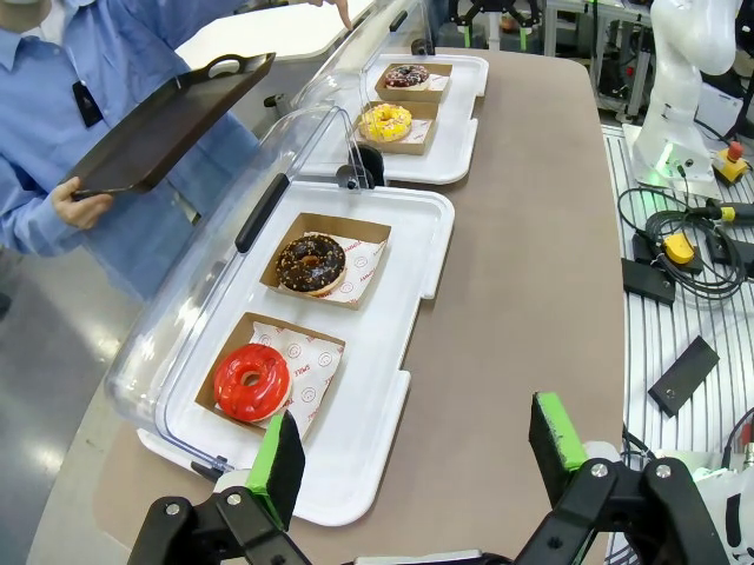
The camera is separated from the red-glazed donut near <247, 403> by 43.8 cm.
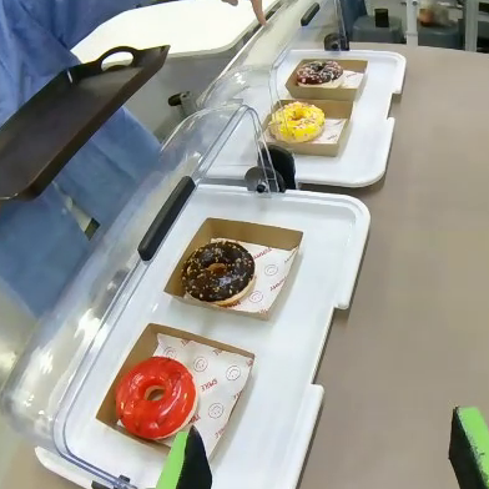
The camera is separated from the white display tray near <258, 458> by 43.3 cm.
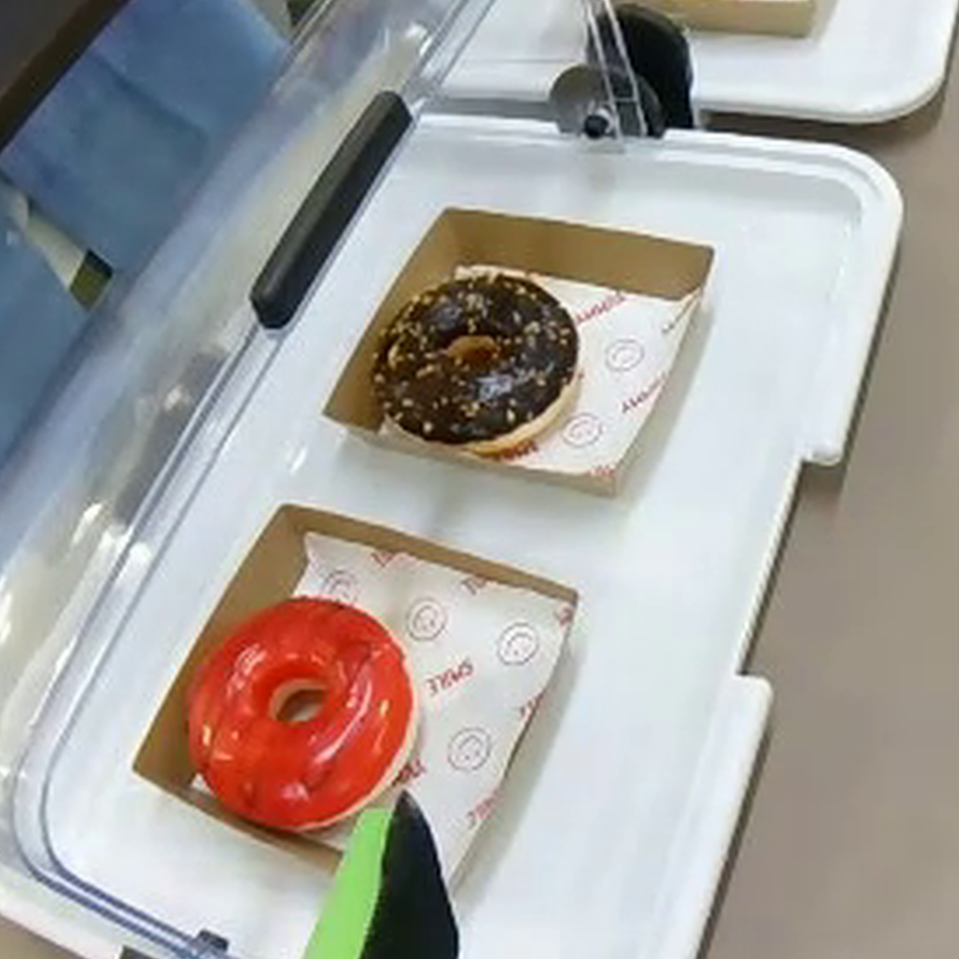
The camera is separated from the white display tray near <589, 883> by 43.3 cm.
